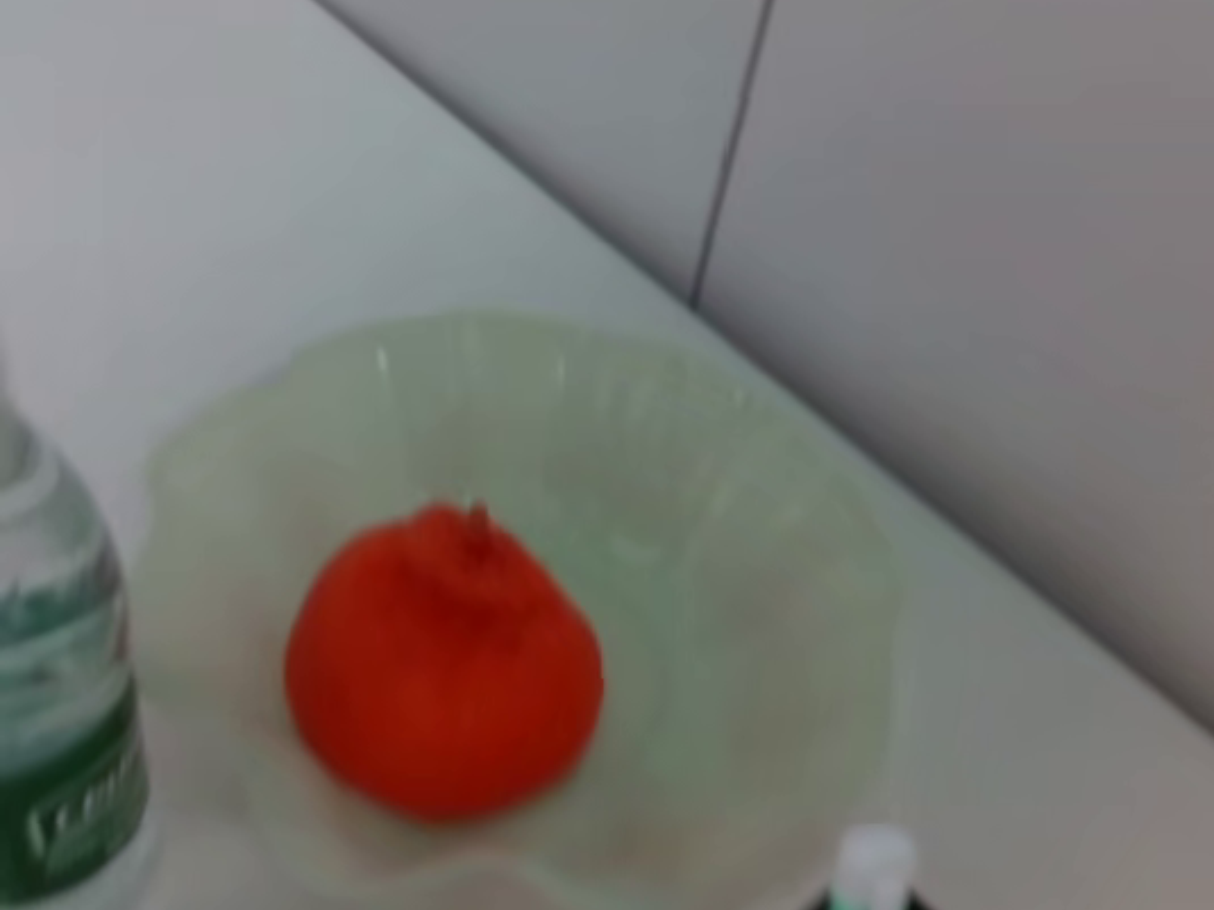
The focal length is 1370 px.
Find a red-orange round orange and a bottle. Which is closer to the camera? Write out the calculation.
Red-orange round orange: pixel (445, 684), depth ≈ 35.3 cm
Bottle: pixel (78, 836), depth ≈ 30.5 cm
Comparison: 30.5 < 35.3
Answer: bottle
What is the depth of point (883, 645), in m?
0.39
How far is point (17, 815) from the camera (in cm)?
28.8
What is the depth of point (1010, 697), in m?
0.46
